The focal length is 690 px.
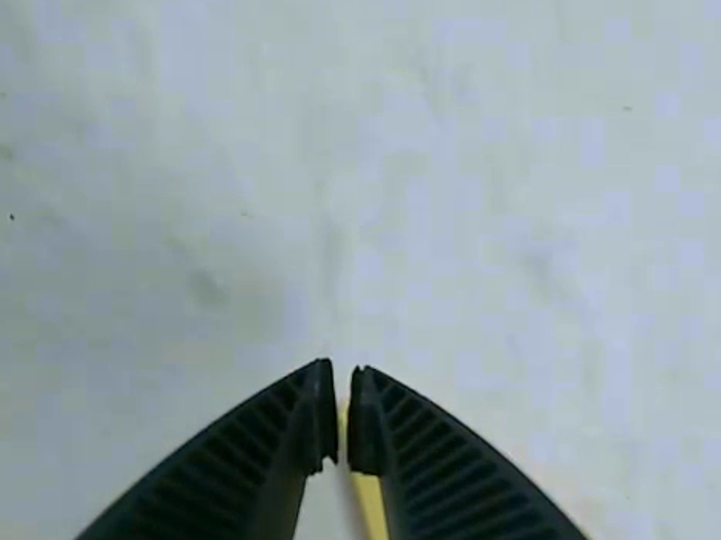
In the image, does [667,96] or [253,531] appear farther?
[667,96]

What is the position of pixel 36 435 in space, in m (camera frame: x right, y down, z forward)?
(-0.073, 0.037, 0.158)

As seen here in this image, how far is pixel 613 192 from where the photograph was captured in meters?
0.145

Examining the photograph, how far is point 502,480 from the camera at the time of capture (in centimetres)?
9.7

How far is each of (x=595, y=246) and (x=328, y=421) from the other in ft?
0.224

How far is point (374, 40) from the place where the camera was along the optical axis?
142mm

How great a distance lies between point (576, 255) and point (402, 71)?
53mm

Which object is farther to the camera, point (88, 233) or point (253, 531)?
point (88, 233)

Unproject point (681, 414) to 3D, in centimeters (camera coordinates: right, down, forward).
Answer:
(7.1, 3.2, 15.3)

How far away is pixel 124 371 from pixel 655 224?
0.390ft

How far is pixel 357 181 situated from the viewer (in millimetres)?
146

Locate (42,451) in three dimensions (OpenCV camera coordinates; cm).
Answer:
(-7.2, 4.1, 15.8)

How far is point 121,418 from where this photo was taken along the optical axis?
0.512ft

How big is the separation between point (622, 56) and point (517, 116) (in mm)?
24

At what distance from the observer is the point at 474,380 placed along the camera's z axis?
0.152 m

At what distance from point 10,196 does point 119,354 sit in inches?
1.57

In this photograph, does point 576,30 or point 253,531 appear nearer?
point 253,531

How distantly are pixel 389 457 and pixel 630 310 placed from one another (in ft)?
0.239

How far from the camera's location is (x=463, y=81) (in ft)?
0.467

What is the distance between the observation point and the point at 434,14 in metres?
0.141

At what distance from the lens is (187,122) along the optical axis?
5.71 inches
